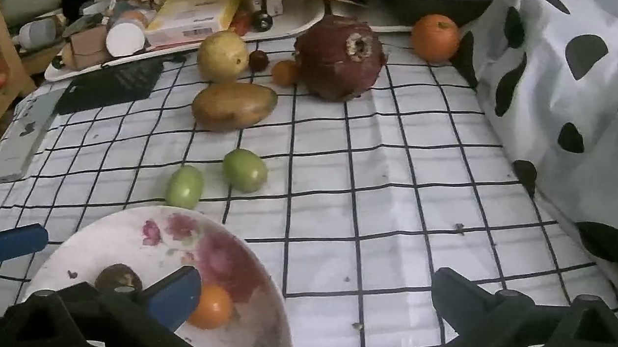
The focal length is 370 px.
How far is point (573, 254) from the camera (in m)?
0.209
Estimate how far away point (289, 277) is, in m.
0.222
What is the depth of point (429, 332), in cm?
19.1
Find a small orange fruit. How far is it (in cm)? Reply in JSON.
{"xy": [209, 307], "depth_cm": 18.6}
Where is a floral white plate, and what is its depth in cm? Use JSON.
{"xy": [268, 291], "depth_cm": 18.9}
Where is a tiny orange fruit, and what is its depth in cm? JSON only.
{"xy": [284, 71], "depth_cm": 33.7}
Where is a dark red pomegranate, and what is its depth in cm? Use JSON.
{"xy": [338, 59], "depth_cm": 28.3}
